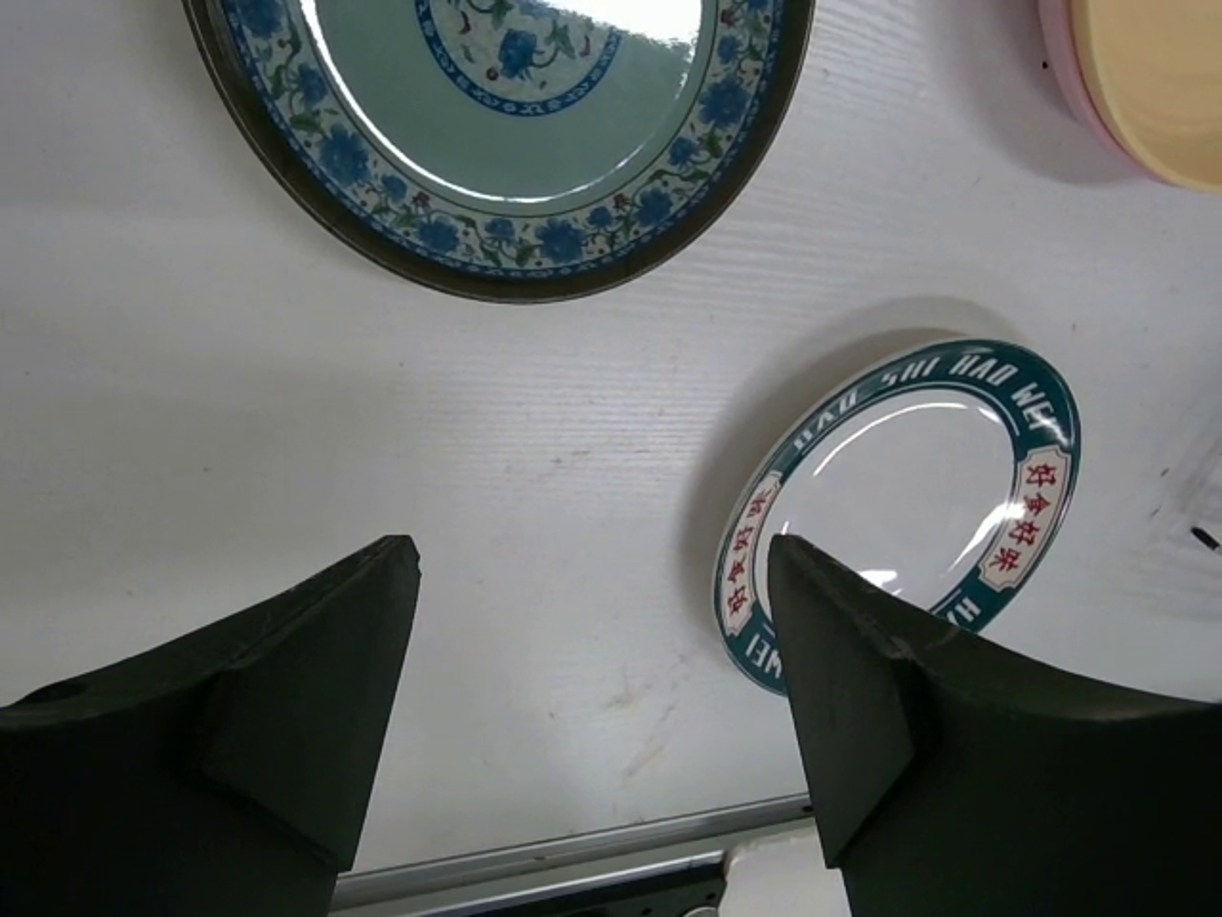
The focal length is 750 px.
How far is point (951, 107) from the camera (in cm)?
24.4
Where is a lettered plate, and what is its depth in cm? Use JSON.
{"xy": [930, 472], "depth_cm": 31.8}
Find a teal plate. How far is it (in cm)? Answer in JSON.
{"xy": [510, 151], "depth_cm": 19.9}
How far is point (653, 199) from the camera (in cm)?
21.2
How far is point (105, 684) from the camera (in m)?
0.077
